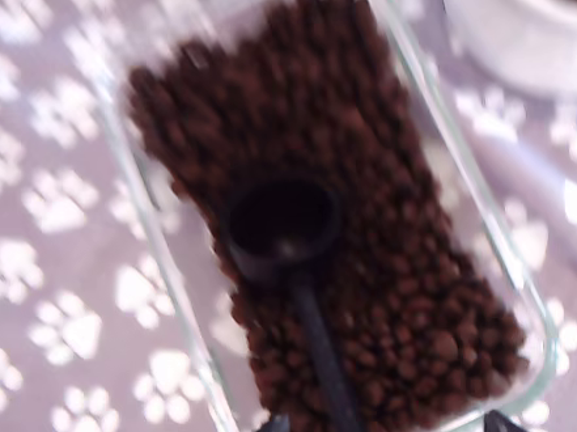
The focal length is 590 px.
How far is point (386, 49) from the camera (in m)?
0.227
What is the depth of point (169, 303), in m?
0.278
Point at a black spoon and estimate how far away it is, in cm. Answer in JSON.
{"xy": [281, 225], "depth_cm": 24.1}
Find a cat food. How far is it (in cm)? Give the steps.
Position in the image: (382, 297)
Edge pixels: (237, 37), (421, 430)
Apparent size = √((421 - 237)² + (430 - 37)²) = 434 px
Actual size ≈ 16.9 cm
Distance from the camera = focal length × actual size / apparent size = 590 × 16.9 / 434 = 23.0 cm
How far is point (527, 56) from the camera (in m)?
0.257
